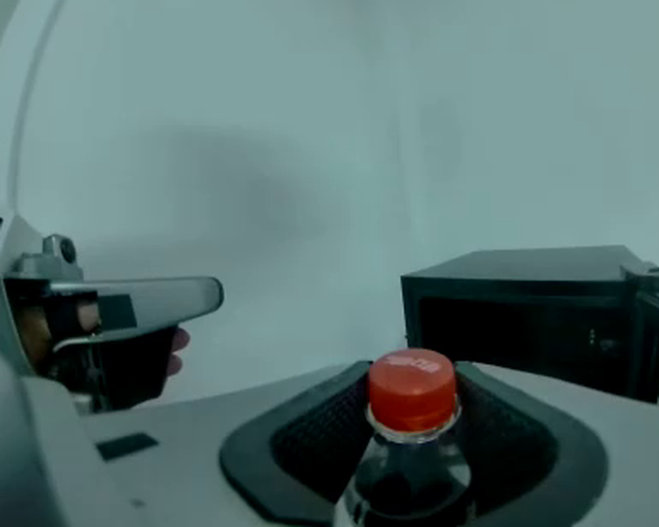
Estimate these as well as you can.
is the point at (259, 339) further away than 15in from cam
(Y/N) Y
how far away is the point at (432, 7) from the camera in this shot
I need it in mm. about 608mm
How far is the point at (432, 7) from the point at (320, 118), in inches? about 22.9in
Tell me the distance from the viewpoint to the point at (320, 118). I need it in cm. about 74.0cm
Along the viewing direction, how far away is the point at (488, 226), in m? about 0.596m
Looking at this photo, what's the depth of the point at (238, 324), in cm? about 61.4cm
